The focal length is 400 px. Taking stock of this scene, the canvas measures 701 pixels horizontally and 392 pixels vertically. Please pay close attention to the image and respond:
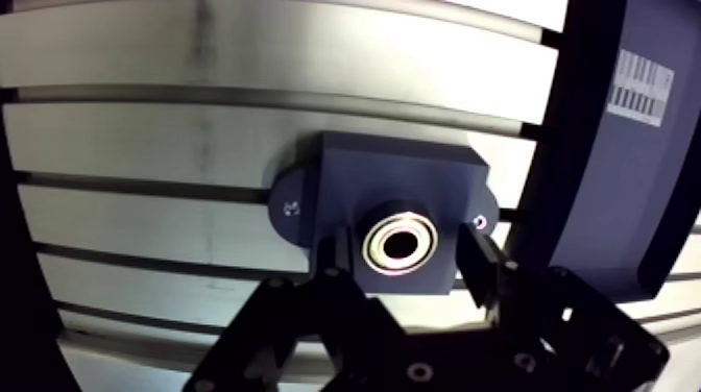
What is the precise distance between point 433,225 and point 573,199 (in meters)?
0.075

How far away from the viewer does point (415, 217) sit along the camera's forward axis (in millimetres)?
170

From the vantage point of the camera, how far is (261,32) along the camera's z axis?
0.159m

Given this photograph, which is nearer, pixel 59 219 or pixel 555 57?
pixel 555 57

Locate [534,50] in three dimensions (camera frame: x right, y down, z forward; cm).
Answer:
(9.6, -7.2, 16.6)

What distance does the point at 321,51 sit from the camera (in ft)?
0.539

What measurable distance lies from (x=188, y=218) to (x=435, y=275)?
0.130 meters

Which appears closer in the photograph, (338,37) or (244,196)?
(338,37)

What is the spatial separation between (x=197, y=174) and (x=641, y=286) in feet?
1.003

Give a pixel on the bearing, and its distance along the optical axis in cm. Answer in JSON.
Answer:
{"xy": [399, 242], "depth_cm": 17.8}

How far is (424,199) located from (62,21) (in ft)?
0.633

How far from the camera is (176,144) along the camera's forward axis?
181 millimetres

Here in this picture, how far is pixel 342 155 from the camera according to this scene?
0.163m

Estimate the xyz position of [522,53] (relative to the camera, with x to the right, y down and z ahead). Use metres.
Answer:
(0.089, -0.070, 0.167)

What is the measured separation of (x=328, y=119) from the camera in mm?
180

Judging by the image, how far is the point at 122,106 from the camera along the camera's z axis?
6.68 inches

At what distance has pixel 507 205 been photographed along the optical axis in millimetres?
207

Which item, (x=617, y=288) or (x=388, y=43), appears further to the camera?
(x=617, y=288)
